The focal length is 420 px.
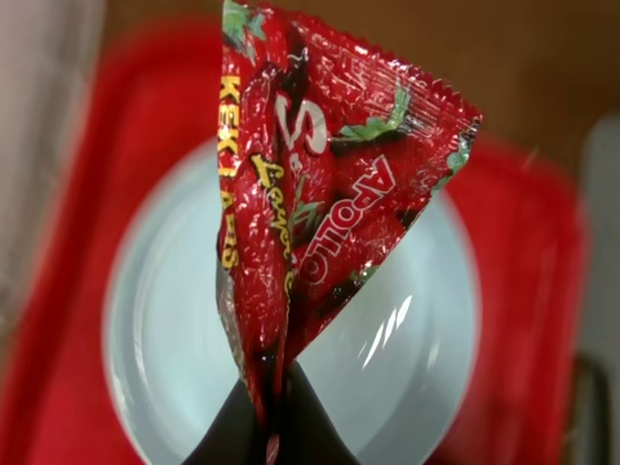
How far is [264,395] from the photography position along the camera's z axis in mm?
73

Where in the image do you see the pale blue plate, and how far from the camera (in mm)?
(173, 349), 184 mm

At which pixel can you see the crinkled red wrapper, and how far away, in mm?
[314,194], 81 mm

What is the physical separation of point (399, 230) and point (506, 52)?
0.253 meters

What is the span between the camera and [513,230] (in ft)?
0.893

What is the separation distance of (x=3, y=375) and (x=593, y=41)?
415mm

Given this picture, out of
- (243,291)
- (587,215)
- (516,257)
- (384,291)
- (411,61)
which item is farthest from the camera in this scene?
(587,215)

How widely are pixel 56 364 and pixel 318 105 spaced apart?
160 mm

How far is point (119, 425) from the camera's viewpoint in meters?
0.176

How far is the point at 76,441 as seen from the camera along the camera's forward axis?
169 millimetres

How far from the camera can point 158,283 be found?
0.594 ft

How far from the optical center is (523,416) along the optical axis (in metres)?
0.269

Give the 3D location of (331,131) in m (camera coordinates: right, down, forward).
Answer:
(0.004, -0.019, 0.081)

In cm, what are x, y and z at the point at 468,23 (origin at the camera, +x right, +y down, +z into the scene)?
(9.9, -13.1, 27.0)

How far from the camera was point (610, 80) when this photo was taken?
0.322 metres

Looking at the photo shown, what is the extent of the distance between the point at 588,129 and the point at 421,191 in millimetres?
290

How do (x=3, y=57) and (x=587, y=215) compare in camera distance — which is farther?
(x=587, y=215)

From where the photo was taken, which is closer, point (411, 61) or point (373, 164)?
point (373, 164)

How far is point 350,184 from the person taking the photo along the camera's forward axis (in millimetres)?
84
